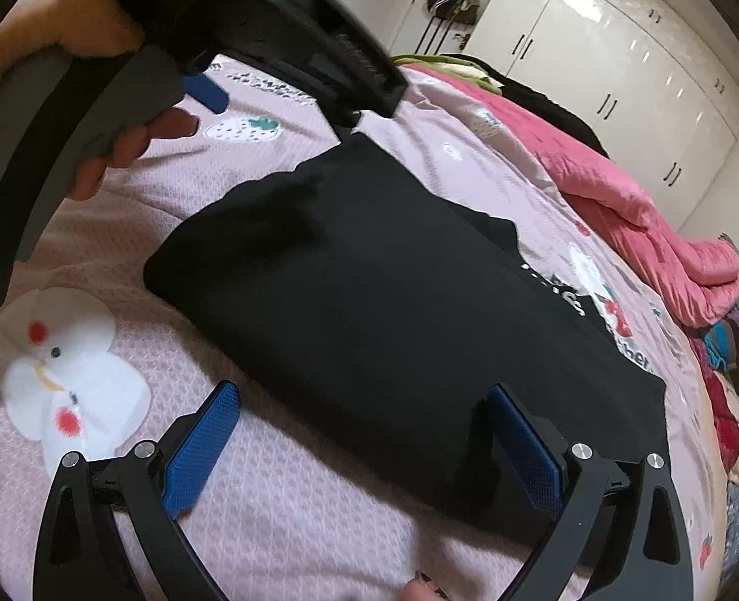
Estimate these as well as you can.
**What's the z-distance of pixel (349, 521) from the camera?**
3.5 inches or so.

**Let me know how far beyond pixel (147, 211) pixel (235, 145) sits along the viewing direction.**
The gap is 2.9 inches.

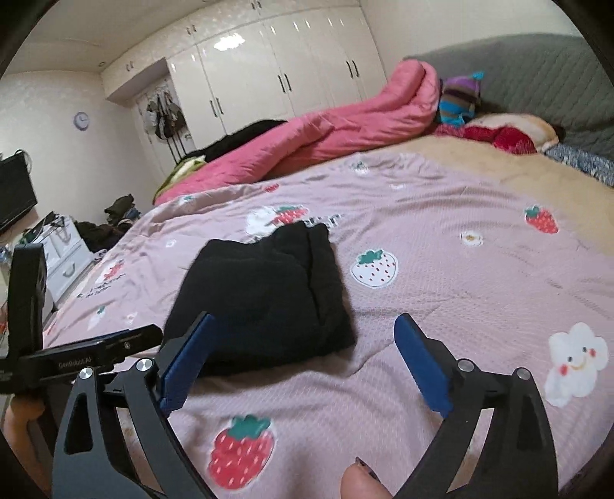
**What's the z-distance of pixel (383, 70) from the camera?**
81.7 inches or so.

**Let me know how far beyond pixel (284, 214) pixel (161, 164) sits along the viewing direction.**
The gap is 91.6 inches.

